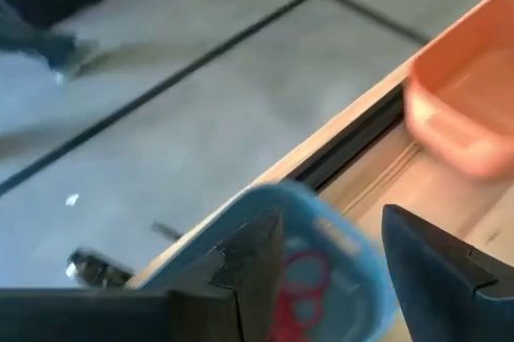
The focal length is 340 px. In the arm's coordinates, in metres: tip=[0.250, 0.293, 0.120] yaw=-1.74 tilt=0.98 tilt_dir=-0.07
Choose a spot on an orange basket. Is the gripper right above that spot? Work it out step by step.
Orange basket: at (511, 72)
Going straight down, the gripper lands at: (352, 309)
Gap right in the picture ≈ 0.155 m
Gap up in the picture ≈ 0.188 m
Picture right, in the arm's axes = (cos(yaw), sin(yaw)) = (cos(-1.74), sin(-1.74)) = (-0.168, -0.986)
Picture up, in the arm's axes = (-sin(yaw), cos(yaw)) = (0.986, -0.168)
Move = gap right · picture right + gap up · picture up = 0.155 · (-0.168, -0.986) + 0.188 · (0.986, -0.168) = (0.159, -0.184) m
Goal = tip + move = (0.250, 0.293) + (0.159, -0.184) = (0.409, 0.109) m
Distance to move = √(0.159² + (-0.184)²) = 0.243 m
Lined up (within 0.02 m)? 0.243 ≥ 0.02, so no
